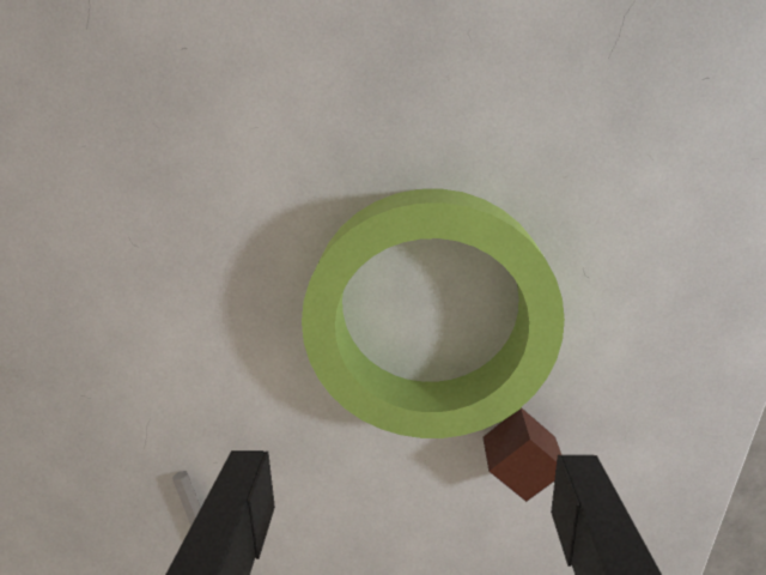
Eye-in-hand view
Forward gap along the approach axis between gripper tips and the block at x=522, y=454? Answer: 3.9 inches
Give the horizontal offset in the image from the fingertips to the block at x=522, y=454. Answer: right 1.9 inches
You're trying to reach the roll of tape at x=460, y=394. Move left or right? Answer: right
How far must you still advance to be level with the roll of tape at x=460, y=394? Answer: 4.2 inches
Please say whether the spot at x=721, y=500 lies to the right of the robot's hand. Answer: yep
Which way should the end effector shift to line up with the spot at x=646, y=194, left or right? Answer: right
